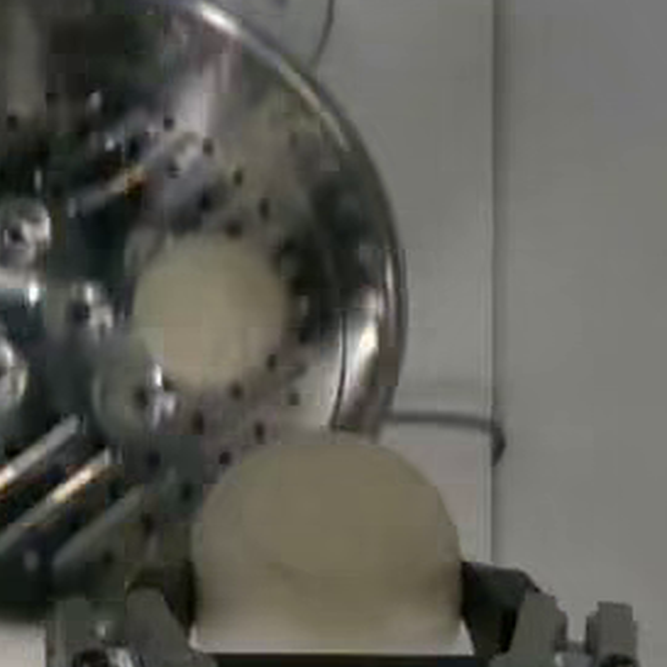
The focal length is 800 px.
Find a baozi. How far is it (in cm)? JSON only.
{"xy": [318, 548], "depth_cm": 22.6}
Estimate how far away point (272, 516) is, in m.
0.230
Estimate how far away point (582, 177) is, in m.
0.698
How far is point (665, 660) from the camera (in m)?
0.613
